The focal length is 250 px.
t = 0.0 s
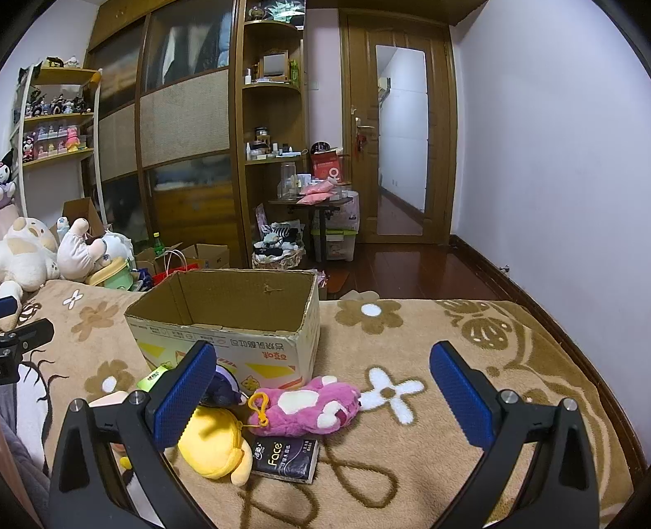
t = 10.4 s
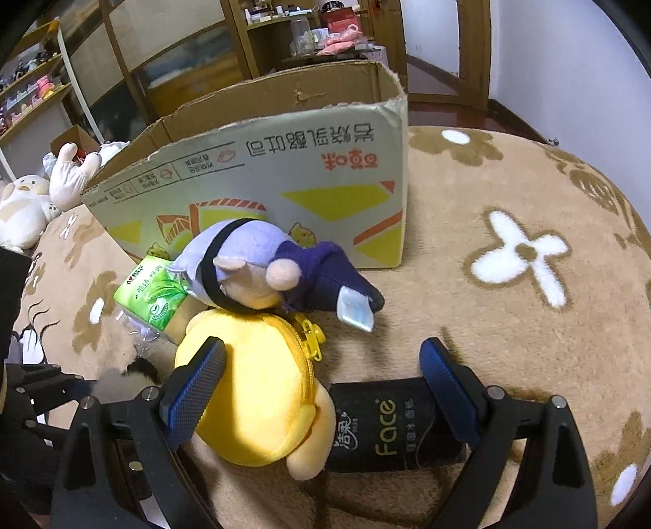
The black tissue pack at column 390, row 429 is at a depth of 9.0 centimeters.
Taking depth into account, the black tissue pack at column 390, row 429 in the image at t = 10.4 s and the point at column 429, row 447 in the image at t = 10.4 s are 2.0 centimeters apart.
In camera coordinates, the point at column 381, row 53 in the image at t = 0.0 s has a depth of 144.6 centimeters.
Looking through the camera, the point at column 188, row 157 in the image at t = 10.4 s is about 10.7 centimeters away.
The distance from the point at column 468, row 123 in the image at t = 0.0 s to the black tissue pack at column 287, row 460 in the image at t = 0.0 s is 220.1 centimeters.
